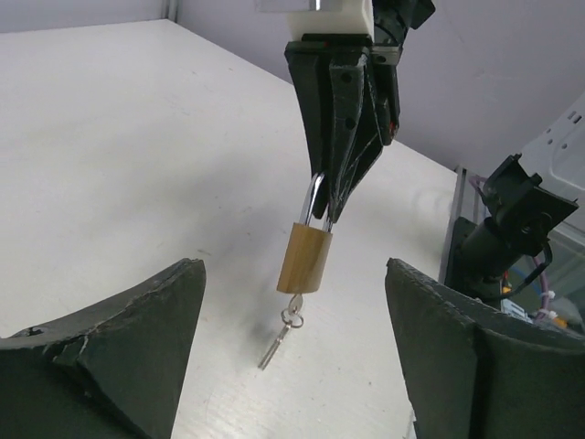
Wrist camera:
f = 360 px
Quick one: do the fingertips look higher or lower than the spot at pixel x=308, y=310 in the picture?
higher
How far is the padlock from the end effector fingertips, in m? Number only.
0.113
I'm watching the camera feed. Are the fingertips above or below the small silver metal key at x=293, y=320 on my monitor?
above
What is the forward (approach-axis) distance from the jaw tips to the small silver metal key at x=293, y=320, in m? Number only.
0.053
